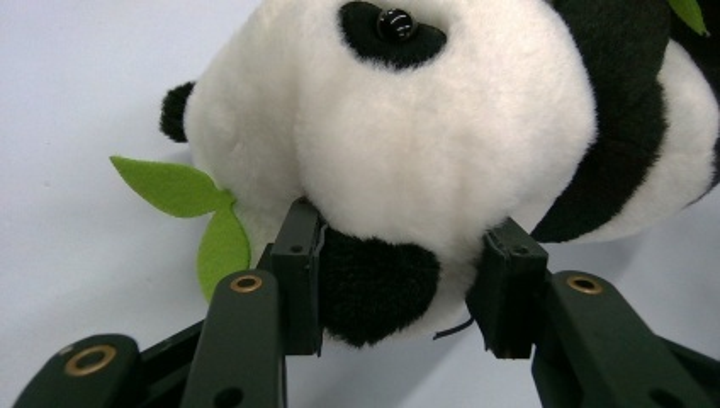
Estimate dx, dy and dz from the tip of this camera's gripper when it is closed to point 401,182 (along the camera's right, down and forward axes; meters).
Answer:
(0.002, -0.013, -0.012)

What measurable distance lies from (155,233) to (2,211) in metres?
0.052

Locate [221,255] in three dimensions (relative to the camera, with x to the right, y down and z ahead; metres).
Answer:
(-0.055, 0.021, 0.147)

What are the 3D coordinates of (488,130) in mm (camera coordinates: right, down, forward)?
(32, -19, 92)

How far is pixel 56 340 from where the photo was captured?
0.397ft

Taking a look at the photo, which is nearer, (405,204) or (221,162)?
(405,204)

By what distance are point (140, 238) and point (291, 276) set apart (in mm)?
102

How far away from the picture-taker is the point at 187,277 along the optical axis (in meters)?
0.145

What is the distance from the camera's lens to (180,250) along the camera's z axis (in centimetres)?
15.0

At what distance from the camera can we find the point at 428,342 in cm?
16.2

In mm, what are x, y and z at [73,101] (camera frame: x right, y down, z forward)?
(-133, -48, 170)

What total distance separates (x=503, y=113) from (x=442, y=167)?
0.020 meters

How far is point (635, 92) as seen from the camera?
0.379ft

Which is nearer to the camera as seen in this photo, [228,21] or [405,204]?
[405,204]

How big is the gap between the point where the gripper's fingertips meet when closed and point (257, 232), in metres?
0.056

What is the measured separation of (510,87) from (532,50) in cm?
1.2

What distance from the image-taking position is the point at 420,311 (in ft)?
0.298

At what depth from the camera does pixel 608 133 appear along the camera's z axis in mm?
120

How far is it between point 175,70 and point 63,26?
0.192 ft

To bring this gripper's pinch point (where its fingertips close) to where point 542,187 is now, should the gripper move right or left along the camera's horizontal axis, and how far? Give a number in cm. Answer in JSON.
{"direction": "right", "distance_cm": 3.5}

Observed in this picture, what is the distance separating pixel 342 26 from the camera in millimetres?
89

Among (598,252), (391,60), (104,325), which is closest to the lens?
(391,60)

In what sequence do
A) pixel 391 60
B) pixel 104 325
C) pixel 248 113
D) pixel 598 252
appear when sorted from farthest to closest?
1. pixel 598 252
2. pixel 104 325
3. pixel 248 113
4. pixel 391 60

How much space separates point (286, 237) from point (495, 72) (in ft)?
0.214

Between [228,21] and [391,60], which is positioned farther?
[228,21]

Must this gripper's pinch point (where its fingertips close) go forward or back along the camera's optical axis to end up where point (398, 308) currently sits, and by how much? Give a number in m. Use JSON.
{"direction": "back", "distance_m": 0.026}

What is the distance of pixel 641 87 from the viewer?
11.5 cm
